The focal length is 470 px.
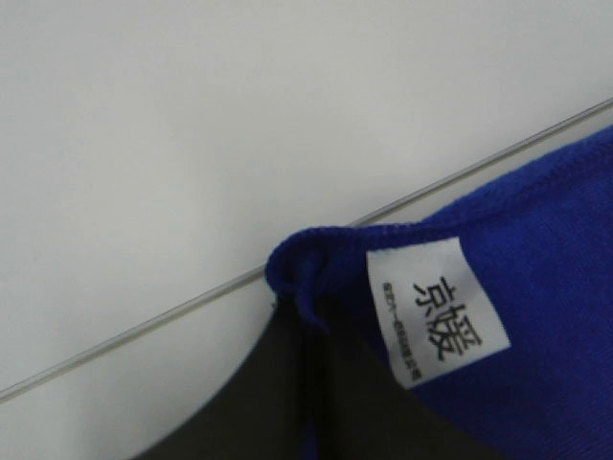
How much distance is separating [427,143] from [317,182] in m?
0.05

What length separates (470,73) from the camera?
212mm

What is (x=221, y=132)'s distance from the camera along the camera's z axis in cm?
21.4

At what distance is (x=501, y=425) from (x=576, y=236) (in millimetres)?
68

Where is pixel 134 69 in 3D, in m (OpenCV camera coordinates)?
(-0.086, -0.070, 0.240)

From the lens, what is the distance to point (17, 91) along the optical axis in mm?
241

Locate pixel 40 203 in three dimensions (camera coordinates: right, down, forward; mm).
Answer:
(-114, -2, 207)

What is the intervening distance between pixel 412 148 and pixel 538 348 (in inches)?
3.49

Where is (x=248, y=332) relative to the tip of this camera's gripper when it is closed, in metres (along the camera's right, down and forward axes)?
(-0.020, 0.012, 0.049)

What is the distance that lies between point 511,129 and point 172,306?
0.499ft

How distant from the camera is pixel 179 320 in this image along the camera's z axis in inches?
6.88

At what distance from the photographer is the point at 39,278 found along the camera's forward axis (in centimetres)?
18.9

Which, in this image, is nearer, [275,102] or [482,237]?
[482,237]

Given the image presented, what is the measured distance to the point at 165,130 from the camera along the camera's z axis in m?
0.22

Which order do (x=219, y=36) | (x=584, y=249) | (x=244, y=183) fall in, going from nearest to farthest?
(x=584, y=249), (x=244, y=183), (x=219, y=36)

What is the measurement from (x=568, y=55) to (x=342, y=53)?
10.0 cm

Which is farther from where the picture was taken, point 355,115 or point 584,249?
point 355,115

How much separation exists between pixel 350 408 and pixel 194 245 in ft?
0.42

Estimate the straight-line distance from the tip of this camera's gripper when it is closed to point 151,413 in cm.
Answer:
7.4

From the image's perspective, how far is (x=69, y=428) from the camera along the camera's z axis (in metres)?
0.16

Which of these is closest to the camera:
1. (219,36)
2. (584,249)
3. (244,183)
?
(584,249)

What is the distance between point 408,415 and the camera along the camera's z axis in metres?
0.07

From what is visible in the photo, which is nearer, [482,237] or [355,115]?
[482,237]

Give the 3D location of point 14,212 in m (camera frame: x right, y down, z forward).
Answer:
(-0.125, 0.001, 0.206)

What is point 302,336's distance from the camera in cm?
10.1

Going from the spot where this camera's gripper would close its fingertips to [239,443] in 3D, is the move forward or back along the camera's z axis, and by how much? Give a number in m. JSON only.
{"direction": "back", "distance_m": 0.059}

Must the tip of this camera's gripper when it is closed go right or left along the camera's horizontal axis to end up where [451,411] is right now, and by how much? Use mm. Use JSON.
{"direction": "right", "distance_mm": 45}
